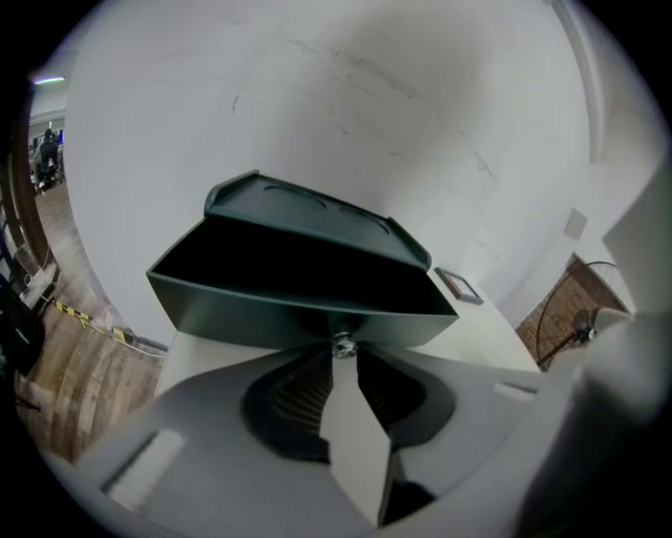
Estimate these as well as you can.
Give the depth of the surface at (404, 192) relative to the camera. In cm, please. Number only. 25.6
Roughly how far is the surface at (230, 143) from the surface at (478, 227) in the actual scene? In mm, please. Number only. 557
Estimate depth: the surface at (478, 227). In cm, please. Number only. 33.6
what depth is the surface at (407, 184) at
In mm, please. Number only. 246
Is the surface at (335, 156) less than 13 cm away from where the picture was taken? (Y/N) N.
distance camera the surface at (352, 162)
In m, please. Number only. 0.212
